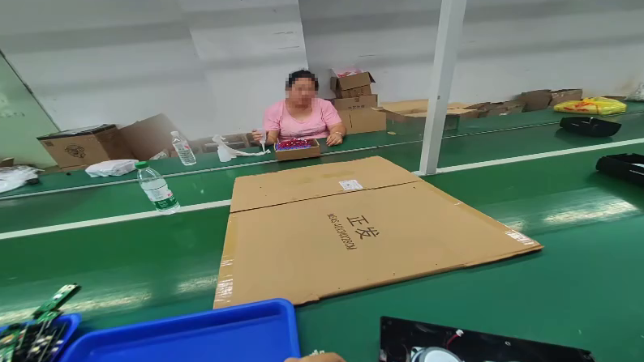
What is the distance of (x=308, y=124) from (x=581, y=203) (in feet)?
4.150

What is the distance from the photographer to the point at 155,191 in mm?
1272

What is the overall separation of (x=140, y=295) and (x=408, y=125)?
4.780ft

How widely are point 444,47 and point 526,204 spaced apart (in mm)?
599

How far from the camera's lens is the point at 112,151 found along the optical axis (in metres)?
3.080

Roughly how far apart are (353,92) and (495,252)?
2.880 metres

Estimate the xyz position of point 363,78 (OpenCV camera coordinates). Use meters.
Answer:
(0.465, -1.542, 2.861)

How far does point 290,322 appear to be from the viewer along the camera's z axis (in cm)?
39.1

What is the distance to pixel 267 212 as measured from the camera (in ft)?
2.386

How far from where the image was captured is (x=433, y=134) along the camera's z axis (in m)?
0.826

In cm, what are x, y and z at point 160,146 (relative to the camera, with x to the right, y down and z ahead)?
(-201.1, -56.8, 305.5)

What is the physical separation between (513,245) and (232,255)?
58.3cm

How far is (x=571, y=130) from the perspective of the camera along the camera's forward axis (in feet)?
4.371

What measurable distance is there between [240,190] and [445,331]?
0.729 meters

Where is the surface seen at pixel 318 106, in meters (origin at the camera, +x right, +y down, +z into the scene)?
(-0.022, -0.616, 1.575)

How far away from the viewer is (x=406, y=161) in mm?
1037

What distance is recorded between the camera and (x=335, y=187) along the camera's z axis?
84.8 cm

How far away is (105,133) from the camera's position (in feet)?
9.432
